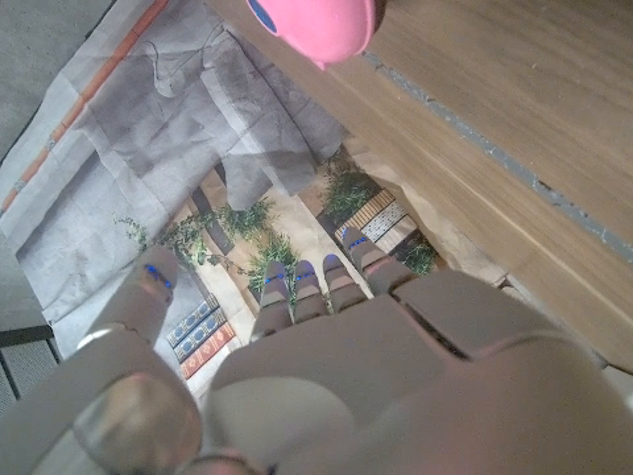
Question: Find the depth of the press at <313, 24>. Give it in centimetres.
Answer: 16.5

Question: Can you estimate how far the press at <313, 24> is from point <1, 378>? Give it in centimetres.
Answer: 176.5

Question: Work out how far point <619, 260> is from the camera's viewpoint. Give it in centimetres.
Answer: 23.8

